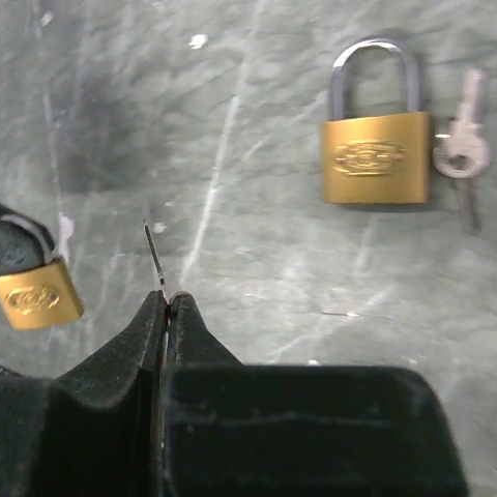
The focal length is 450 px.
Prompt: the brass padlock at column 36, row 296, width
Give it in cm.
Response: 3.7 centimeters

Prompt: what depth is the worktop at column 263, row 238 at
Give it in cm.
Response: 20.7 centimeters

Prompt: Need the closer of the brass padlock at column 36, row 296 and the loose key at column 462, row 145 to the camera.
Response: the loose key

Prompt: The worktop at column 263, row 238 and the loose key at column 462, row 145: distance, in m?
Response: 0.087 meters

